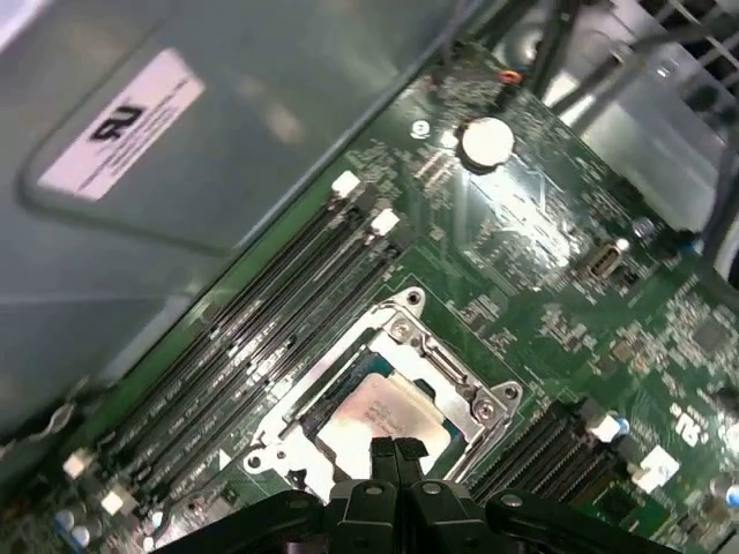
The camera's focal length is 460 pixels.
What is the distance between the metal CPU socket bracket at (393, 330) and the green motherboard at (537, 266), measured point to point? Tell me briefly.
My estimate is 6.6 cm.
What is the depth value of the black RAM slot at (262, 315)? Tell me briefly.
Close to 18.7 cm.
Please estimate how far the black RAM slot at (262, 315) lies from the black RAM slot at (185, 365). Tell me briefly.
My estimate is 3.8 cm.
